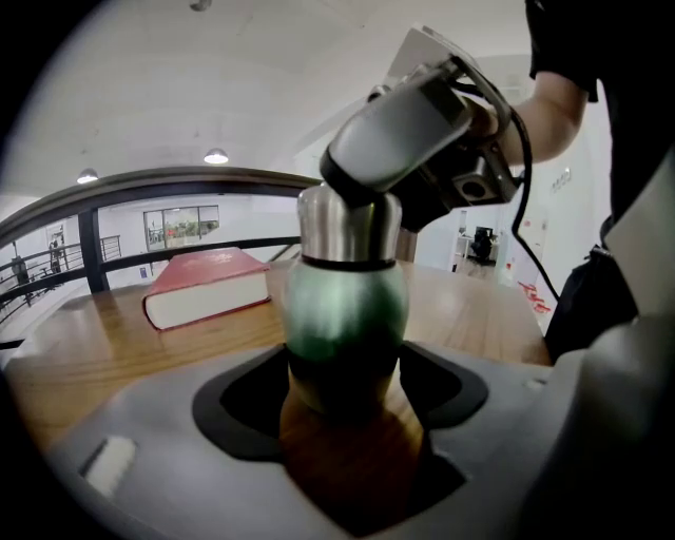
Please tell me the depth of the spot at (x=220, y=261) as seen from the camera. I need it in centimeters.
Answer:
The z-distance from the camera to the spot at (x=220, y=261) is 25.8 cm.
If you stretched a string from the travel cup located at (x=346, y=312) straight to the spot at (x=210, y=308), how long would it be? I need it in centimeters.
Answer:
The travel cup located at (x=346, y=312) and the spot at (x=210, y=308) are 19.8 cm apart.
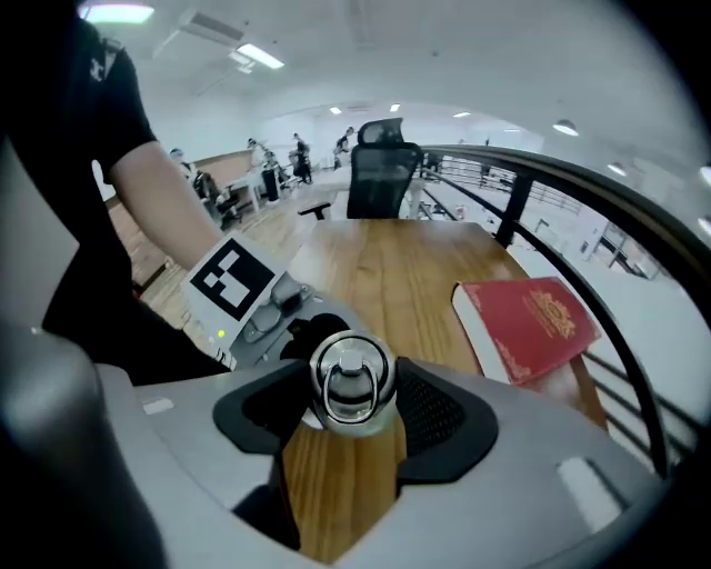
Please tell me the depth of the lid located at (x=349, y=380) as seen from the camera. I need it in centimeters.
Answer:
The z-distance from the camera to the lid located at (x=349, y=380) is 8.0 cm.
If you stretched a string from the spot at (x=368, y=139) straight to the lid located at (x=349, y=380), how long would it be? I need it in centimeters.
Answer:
The spot at (x=368, y=139) and the lid located at (x=349, y=380) are 116.6 cm apart.
